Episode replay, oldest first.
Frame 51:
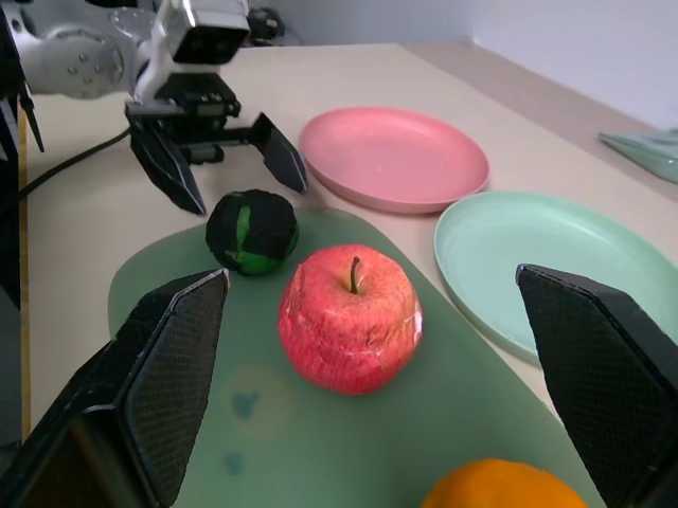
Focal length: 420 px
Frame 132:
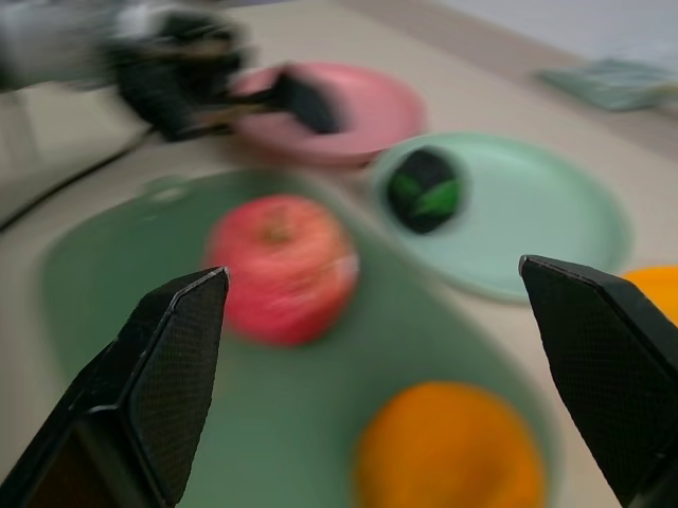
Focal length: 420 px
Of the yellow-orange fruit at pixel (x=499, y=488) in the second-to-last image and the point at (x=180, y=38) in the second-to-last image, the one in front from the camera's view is the yellow-orange fruit at pixel (x=499, y=488) in the second-to-last image.
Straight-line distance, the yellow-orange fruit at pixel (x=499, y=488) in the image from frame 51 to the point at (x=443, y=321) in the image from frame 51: thirteen centimetres.
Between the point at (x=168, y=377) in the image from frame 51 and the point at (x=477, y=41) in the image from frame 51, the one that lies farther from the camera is the point at (x=477, y=41) in the image from frame 51.
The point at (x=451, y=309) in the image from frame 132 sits twenty-six centimetres from the camera.
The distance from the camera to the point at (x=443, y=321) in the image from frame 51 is twenty-eight centimetres.
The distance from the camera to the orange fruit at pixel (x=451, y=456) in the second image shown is fifteen centimetres.
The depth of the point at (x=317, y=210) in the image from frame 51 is thirty-six centimetres.
